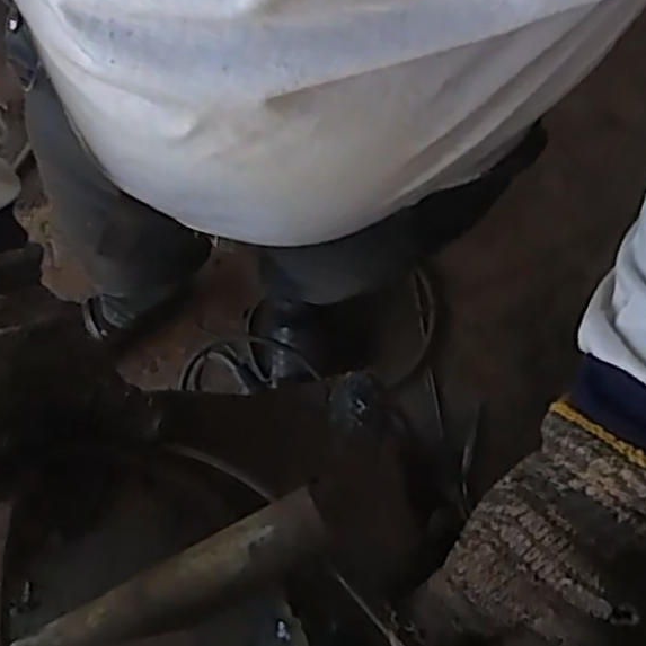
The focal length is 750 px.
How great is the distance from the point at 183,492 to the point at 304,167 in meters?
0.191

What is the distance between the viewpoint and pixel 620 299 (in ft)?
1.170

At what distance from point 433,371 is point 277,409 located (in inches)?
35.98

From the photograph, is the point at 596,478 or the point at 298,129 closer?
the point at 298,129

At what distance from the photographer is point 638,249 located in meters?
0.360

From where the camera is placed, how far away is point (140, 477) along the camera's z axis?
0.396 meters

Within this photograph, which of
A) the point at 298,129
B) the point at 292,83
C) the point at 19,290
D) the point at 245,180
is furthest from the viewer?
the point at 19,290

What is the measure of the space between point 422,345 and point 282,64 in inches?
42.23

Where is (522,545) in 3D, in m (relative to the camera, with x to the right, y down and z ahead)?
(0.083, 0.094, 0.326)

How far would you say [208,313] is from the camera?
1.251 m

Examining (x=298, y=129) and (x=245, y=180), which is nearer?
(x=298, y=129)

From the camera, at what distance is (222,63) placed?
252 millimetres

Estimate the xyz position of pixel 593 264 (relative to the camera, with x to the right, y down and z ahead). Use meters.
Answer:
(0.467, -0.103, 1.367)

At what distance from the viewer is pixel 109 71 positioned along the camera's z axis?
267mm

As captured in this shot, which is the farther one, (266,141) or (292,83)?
(266,141)

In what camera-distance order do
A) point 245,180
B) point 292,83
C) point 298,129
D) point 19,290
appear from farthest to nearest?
1. point 19,290
2. point 245,180
3. point 298,129
4. point 292,83

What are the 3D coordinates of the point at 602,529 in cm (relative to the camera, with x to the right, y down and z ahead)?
(11.5, 8.6, 32.6)

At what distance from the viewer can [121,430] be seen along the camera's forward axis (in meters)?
0.355

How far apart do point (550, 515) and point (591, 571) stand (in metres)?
0.026

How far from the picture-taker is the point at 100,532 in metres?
0.379

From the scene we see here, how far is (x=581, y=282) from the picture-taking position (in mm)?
1355

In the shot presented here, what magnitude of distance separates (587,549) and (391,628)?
3.61 inches

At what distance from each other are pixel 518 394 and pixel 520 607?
99.0cm
